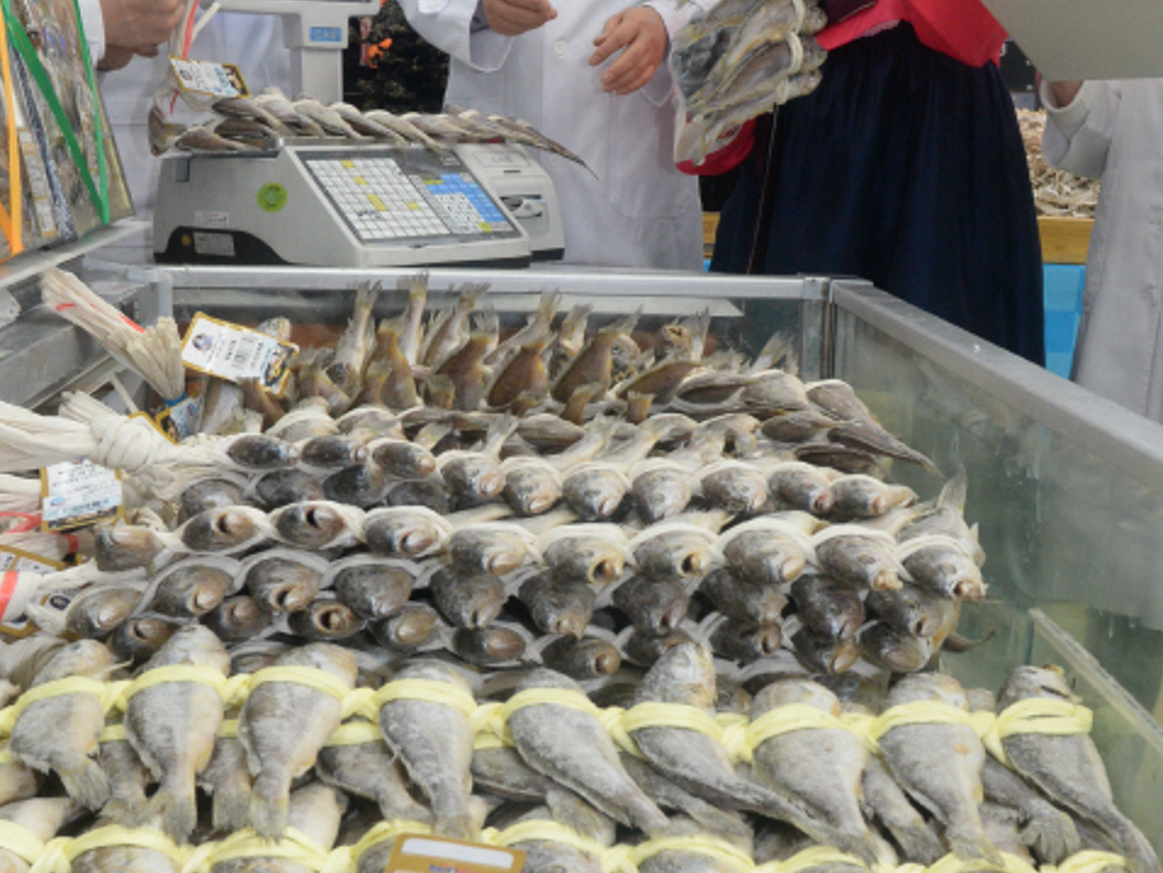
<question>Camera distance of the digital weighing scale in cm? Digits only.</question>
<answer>189</answer>
